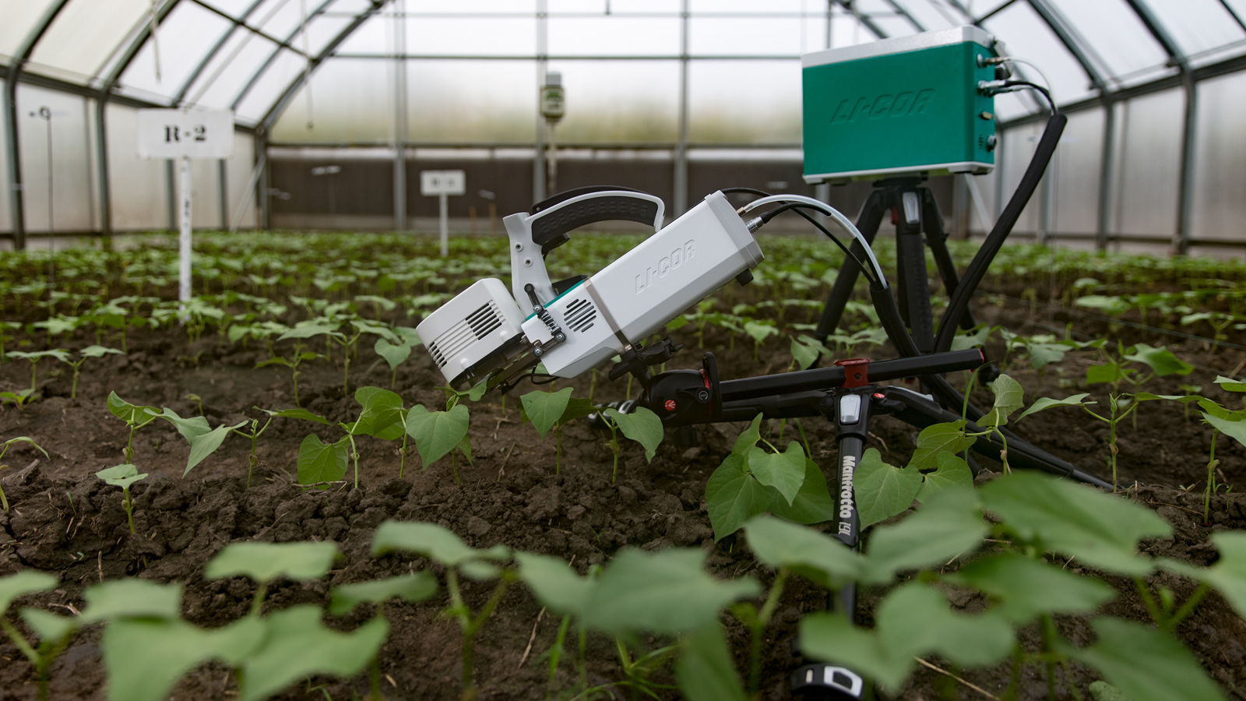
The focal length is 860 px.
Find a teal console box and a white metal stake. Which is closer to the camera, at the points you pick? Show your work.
Teal console box: at (899, 106), depth: about 128.1 cm
White metal stake: at (184, 236), depth: about 234.6 cm
Depths: 128.1 < 234.6
Answer: teal console box
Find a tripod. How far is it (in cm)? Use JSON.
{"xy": [909, 258], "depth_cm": 138.3}
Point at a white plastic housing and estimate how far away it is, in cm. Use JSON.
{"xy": [651, 284], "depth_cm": 102.5}
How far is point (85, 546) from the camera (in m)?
1.025
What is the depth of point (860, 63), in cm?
129.9
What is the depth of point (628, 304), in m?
1.036
